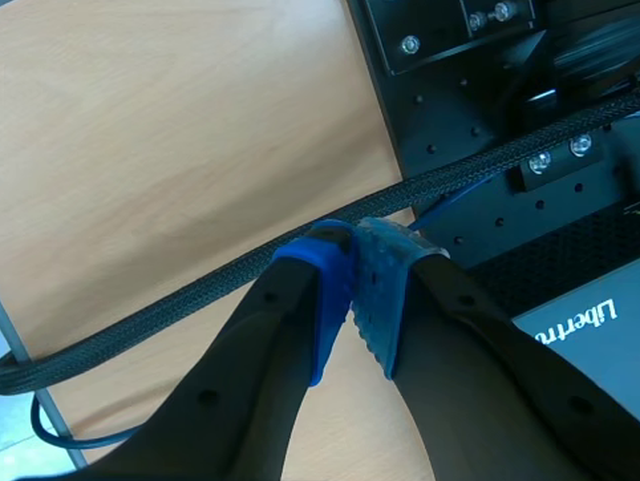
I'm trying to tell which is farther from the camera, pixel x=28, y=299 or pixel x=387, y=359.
Pixel x=28, y=299
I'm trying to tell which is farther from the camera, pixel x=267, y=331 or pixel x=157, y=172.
Pixel x=157, y=172
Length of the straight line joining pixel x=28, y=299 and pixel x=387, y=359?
23.3cm
